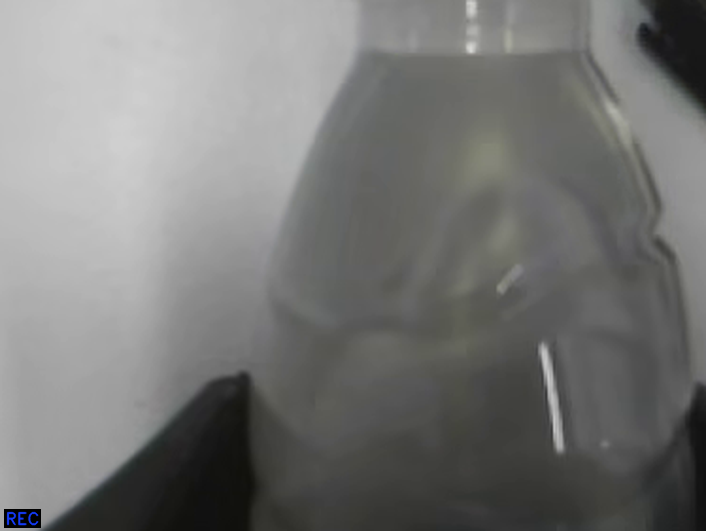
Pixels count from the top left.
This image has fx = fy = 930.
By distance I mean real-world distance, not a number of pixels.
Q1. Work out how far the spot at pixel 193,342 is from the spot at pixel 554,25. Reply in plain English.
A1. ~71 millimetres

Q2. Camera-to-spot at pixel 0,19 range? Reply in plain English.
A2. I'd estimate 132 millimetres.

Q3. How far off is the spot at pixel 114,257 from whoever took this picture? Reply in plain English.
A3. 139 millimetres from the camera.

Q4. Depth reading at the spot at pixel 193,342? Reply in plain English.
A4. It's about 142 millimetres away.

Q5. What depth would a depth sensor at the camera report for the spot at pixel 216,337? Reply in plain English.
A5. About 142 millimetres from the camera.

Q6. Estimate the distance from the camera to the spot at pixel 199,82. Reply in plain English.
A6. Its depth is about 134 millimetres.

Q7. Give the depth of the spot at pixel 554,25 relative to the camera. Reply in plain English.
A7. Approximately 129 millimetres.

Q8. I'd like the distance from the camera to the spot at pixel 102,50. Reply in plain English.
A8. Looks like 133 millimetres.

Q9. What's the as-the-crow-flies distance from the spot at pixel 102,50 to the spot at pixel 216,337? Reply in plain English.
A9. ~44 millimetres

